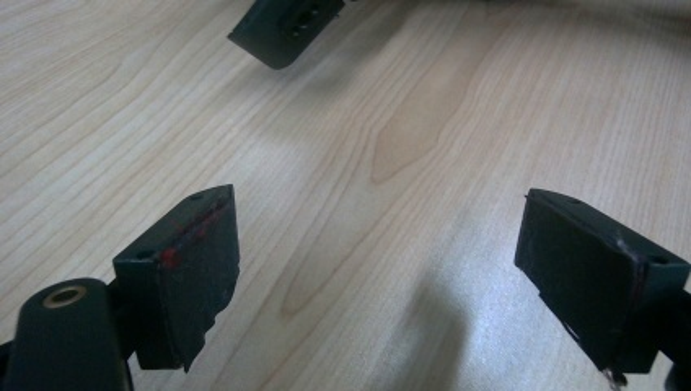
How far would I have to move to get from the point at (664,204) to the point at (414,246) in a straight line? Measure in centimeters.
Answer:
10.5 cm.
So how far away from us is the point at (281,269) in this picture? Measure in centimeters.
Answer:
12.1 cm.
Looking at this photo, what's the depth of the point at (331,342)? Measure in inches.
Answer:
4.3 in.
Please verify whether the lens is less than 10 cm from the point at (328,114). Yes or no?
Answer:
No.
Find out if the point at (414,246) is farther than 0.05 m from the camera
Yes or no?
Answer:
Yes.
